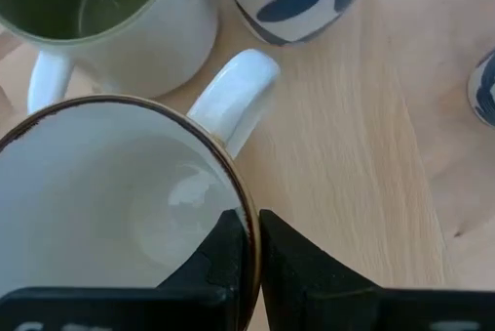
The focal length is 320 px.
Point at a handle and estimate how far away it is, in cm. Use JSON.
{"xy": [51, 76], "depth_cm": 13.6}
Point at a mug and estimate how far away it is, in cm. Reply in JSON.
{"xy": [102, 188], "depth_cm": 13.5}
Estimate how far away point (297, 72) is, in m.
0.209
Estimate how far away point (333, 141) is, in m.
0.207
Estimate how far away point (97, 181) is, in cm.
13.2
